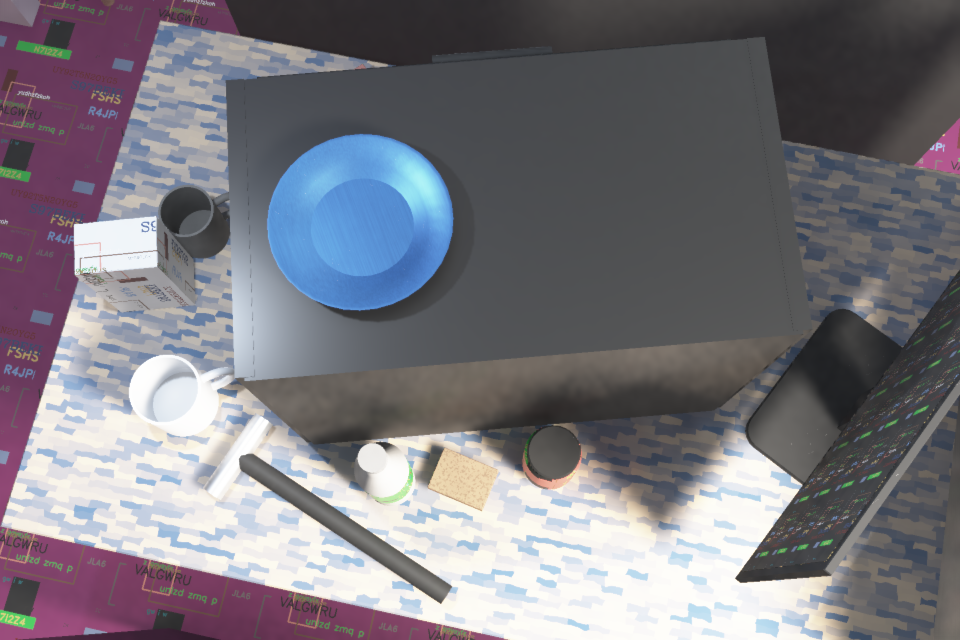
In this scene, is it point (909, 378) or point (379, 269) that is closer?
point (379, 269)

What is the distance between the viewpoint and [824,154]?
58.04 inches

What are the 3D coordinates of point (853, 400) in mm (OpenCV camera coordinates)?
(466, 100, 1382)

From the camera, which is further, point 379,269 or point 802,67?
point 802,67

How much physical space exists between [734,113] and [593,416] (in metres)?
0.449

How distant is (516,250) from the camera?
1.017 m

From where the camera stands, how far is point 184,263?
4.570 feet

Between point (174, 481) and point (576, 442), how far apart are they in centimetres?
50.3

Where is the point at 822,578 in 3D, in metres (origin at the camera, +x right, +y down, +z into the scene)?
(0.414, 0.312, 1.338)

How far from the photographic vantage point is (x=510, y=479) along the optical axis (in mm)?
1370

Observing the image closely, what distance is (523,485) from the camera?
1368 mm

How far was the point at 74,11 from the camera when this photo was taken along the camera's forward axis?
2567 millimetres

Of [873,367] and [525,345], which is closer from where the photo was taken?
[525,345]

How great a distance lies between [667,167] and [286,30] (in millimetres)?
1021

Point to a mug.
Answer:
[176,394]

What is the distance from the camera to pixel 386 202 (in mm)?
1025

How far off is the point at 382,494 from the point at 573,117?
468 millimetres

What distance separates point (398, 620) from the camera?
2.224 metres
